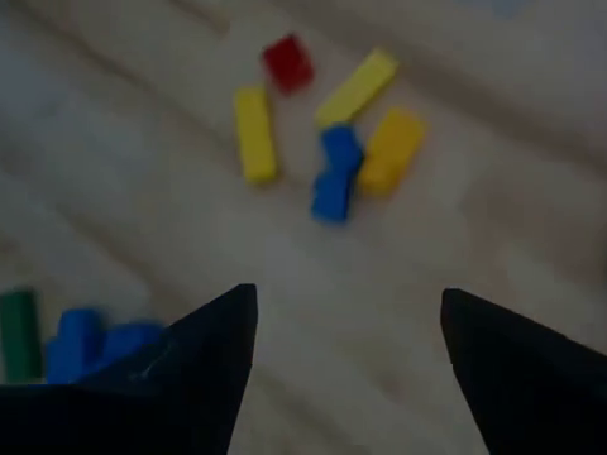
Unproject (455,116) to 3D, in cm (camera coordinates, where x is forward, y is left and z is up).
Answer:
(31.0, -11.6, 8.4)

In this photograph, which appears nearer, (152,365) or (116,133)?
(152,365)

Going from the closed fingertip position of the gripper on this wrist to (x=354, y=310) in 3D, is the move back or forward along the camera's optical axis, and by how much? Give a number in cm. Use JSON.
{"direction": "forward", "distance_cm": 19.9}

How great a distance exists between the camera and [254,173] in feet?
1.04

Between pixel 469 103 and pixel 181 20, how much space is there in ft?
0.84

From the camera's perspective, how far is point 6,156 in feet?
1.25

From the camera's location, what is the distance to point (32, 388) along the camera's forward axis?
0.119 feet

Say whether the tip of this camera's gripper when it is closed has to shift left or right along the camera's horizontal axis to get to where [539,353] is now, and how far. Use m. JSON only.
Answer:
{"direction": "right", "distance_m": 0.026}

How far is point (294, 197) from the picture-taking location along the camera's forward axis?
1.071ft

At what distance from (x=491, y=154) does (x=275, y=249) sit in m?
0.18

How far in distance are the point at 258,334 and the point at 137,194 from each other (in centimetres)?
15.8

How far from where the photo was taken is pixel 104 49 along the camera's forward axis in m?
0.38

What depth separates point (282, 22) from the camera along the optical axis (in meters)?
0.35

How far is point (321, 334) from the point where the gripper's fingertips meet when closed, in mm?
210

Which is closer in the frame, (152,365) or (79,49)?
(152,365)

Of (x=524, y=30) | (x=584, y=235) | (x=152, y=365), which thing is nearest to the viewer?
(x=152, y=365)

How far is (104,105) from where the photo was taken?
1.212 feet

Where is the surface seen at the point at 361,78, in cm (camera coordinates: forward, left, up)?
(31.3, -4.4, 11.3)

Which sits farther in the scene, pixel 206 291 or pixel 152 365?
pixel 206 291

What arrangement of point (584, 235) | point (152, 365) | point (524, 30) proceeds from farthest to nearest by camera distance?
point (524, 30) → point (584, 235) → point (152, 365)

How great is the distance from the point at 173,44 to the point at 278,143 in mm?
135

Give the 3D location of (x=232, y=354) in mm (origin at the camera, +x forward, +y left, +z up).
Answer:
(84, 15, -26)

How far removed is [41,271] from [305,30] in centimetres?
30.6

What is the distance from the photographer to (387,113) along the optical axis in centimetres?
28.9

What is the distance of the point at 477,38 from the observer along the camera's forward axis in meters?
0.31

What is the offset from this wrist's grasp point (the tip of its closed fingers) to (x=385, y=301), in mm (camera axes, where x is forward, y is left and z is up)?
(195, -47, -36)

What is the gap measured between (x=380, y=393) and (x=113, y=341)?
200 mm
